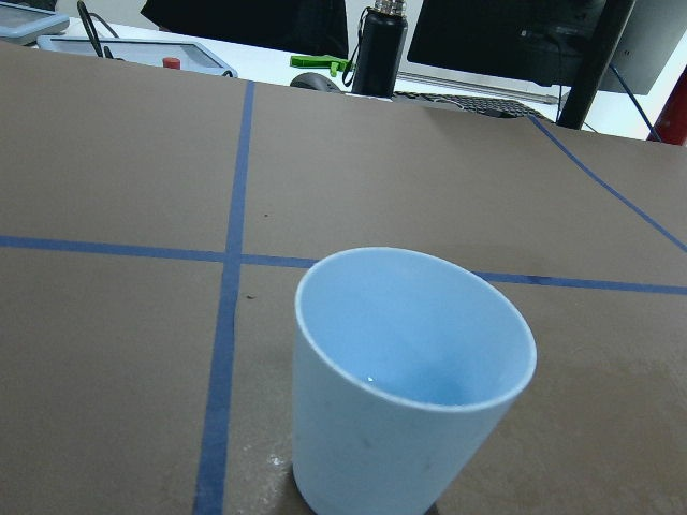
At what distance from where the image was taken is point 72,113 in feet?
1.468

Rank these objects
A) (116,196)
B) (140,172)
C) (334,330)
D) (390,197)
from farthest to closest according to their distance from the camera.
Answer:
1. (390,197)
2. (140,172)
3. (116,196)
4. (334,330)

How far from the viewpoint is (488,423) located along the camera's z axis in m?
0.140

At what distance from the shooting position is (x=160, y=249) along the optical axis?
30.5 cm

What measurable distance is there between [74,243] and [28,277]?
0.038 m

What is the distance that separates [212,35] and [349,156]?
111.8 centimetres

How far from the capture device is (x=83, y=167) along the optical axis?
37.0cm

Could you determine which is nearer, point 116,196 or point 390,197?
point 116,196

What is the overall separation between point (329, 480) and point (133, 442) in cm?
8.6

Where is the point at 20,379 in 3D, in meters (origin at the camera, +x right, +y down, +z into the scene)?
(-0.138, 0.053, 0.210)

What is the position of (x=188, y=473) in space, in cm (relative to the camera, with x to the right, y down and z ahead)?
(-6.0, 8.4, 19.1)

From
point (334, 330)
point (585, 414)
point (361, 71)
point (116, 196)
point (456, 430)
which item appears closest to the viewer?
point (456, 430)

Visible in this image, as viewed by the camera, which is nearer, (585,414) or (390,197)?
(585,414)

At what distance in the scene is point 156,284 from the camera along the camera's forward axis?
277 mm

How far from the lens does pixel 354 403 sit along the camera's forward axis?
0.134 meters

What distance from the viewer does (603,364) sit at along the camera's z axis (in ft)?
0.960

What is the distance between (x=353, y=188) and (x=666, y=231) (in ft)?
1.017

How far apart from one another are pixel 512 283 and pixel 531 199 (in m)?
0.168

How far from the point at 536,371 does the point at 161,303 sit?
21.1cm

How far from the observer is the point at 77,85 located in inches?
19.97

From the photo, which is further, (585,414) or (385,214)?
(385,214)

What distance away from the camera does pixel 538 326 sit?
0.312m

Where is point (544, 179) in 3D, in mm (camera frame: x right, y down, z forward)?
(216, -82, 533)
